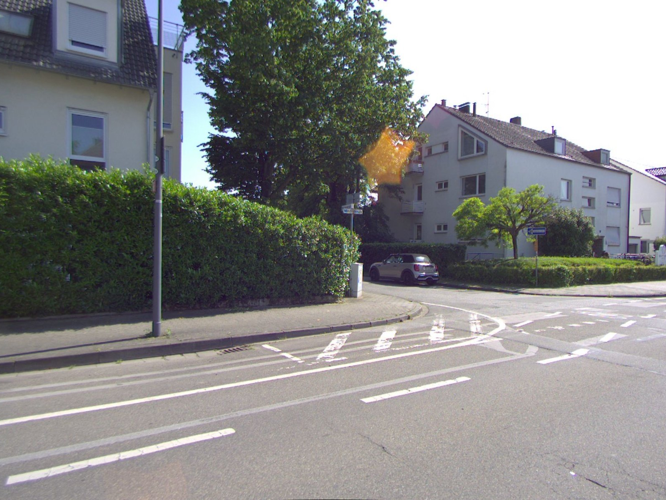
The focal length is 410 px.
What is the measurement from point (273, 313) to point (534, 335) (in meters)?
5.15

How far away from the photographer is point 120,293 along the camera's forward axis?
8.47 metres

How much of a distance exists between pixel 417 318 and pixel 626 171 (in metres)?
40.6

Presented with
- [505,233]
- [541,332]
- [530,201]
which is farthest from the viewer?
[505,233]

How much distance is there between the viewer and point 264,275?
1009cm

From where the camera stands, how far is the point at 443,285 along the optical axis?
1756cm

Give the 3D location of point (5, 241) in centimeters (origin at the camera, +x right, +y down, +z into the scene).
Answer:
(-581, -14, 728)

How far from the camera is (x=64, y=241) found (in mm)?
7812

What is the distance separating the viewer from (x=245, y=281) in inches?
388

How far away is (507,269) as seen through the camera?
1825 cm

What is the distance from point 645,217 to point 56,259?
1795 inches

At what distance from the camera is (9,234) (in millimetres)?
7255

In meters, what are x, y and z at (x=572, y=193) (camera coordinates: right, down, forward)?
(17.04, -3.88, 29.13)

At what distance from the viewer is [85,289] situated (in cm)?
818

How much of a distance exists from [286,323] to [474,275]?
547 inches

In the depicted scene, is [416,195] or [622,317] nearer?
[622,317]

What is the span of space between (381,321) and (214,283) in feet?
12.8

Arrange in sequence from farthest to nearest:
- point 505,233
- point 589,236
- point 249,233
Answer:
point 589,236, point 505,233, point 249,233

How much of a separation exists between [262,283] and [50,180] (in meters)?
4.74

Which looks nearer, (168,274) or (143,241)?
(143,241)

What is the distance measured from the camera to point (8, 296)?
7445mm

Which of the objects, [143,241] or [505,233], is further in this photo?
[505,233]

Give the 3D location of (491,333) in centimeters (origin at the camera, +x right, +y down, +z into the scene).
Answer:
(285, 146, 738)
